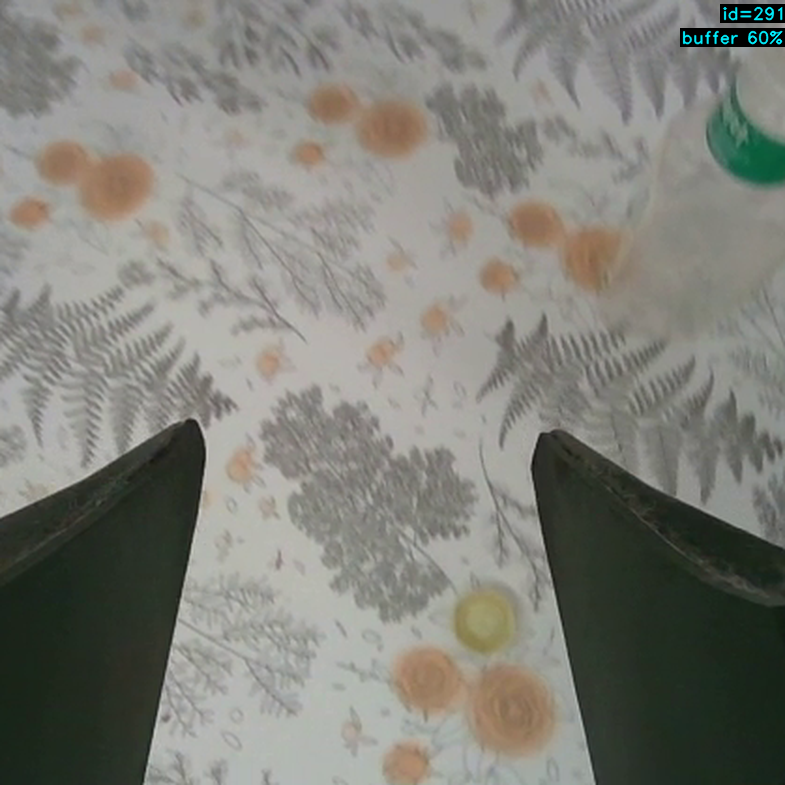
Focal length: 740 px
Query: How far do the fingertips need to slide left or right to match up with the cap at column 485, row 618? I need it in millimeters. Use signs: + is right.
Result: +56
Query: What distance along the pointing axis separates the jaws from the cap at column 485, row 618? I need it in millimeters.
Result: 49
